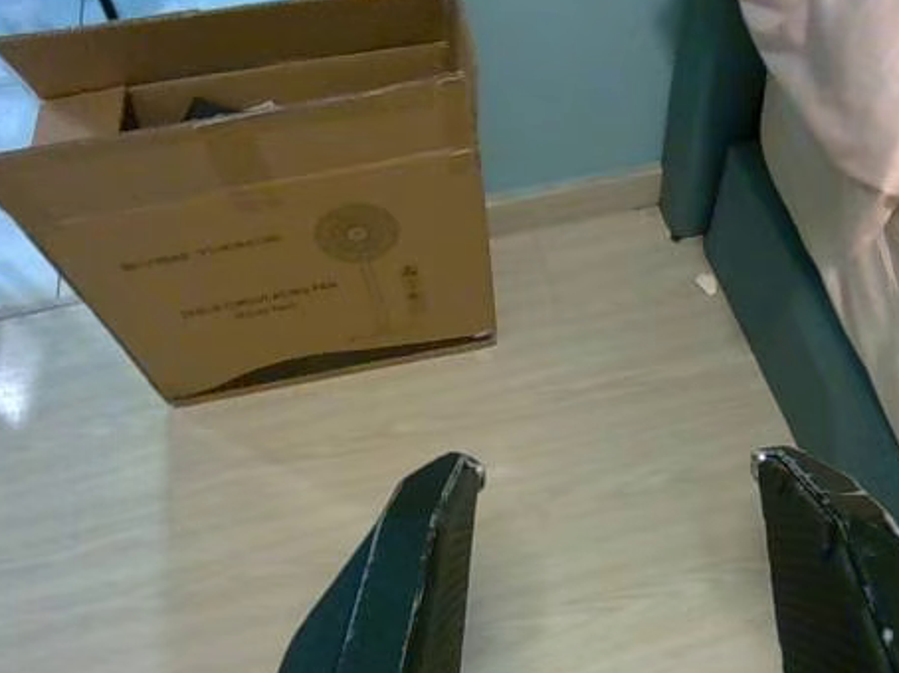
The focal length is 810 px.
Input: Is the cardboard box near (294, 238) on the right-hand or left-hand side of the headboard near (721, 76) in this picture?
A) right
B) left
Output: B
Input: In the robot's view, is the cardboard box near (294, 238) narrower than 830 millimeters?
A) No
B) Yes
Output: B
Input: If the cardboard box near (294, 238) were slid to the headboard near (721, 76), which way would it move in the image, down or up?
A) up
B) down
Output: A
